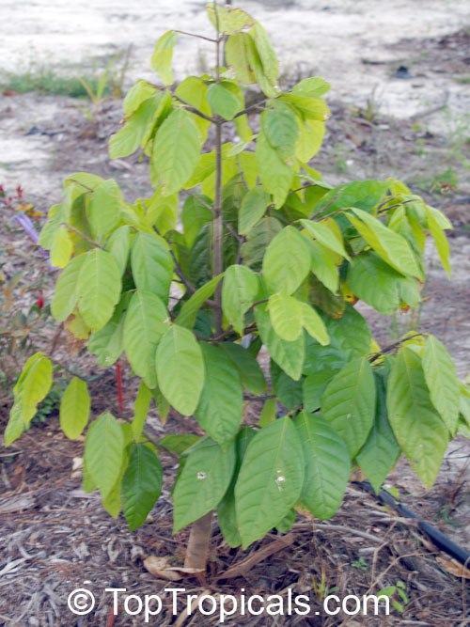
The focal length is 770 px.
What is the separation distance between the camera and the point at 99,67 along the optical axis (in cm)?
775

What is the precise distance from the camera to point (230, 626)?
1.93 metres

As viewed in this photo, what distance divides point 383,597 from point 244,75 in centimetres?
137

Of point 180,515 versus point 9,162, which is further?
point 9,162

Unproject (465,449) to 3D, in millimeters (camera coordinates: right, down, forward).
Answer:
(832, 492, 2789)

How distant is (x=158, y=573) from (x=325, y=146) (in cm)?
425

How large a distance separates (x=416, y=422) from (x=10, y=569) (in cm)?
123

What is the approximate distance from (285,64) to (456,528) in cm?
607

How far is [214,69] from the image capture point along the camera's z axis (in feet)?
5.75

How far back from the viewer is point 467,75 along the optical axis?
25.2 ft

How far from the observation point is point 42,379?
1.66 m

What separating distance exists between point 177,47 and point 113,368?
6599 millimetres

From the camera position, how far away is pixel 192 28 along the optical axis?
9656 millimetres

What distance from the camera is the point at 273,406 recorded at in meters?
1.96

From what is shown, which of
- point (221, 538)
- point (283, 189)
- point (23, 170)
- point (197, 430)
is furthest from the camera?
point (23, 170)

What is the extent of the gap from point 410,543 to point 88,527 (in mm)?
944

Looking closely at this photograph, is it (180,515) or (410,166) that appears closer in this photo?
(180,515)

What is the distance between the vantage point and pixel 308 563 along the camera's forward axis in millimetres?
2127

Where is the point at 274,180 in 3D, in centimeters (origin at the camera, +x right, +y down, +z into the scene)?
(7, -25, 146)

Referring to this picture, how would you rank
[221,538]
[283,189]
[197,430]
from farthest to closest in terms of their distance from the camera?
[197,430]
[221,538]
[283,189]

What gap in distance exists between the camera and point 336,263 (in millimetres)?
1589

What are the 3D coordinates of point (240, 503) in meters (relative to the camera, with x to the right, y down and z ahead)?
(0.01, 0.37, 1.50)
